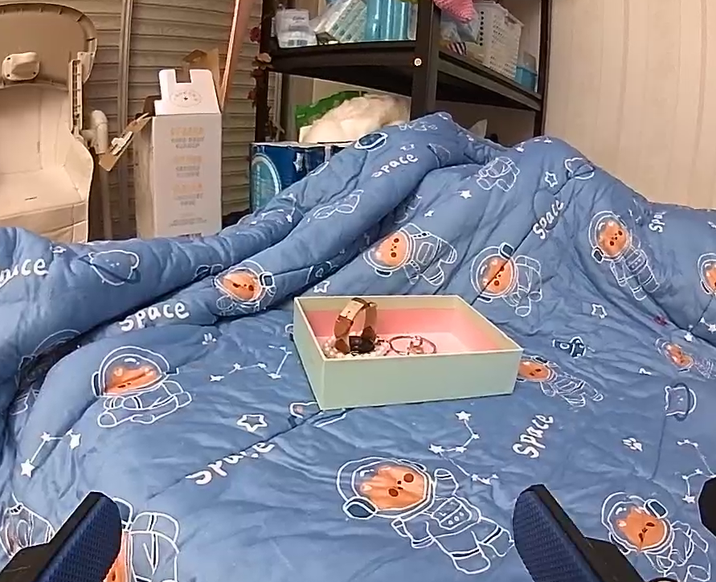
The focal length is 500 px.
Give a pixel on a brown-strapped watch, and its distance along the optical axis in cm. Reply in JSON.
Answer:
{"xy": [355, 324], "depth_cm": 50.4}

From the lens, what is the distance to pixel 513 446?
387 mm

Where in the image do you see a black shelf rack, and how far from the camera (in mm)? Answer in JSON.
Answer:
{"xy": [423, 43], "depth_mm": 893}

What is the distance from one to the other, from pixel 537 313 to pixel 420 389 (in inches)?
10.83

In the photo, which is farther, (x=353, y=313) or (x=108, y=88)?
(x=108, y=88)

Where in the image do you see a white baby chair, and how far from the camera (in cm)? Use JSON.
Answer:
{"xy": [25, 131], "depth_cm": 118.1}

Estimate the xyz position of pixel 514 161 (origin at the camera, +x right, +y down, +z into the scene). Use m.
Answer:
(0.228, -0.192, 0.678)

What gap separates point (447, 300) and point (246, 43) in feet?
3.217

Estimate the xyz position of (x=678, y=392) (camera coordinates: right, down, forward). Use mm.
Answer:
(372, 103, 472)

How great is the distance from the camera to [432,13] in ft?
2.816

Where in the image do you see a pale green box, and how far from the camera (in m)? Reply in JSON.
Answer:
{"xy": [419, 379], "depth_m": 0.433}

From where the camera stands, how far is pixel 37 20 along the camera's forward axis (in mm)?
1058

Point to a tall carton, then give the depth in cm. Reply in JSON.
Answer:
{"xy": [182, 163], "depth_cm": 75.0}

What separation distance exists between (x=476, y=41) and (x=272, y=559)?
4.226ft

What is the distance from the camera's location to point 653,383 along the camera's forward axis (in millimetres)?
503

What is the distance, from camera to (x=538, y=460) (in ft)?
1.211

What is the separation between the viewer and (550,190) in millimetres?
659

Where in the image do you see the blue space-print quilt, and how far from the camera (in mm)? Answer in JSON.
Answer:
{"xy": [399, 534], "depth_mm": 275}

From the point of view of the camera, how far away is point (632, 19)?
1.236m

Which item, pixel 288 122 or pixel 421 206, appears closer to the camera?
pixel 421 206

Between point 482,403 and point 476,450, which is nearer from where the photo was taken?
point 476,450

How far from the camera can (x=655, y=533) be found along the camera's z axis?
28.8 centimetres

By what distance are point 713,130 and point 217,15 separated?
179.5 centimetres
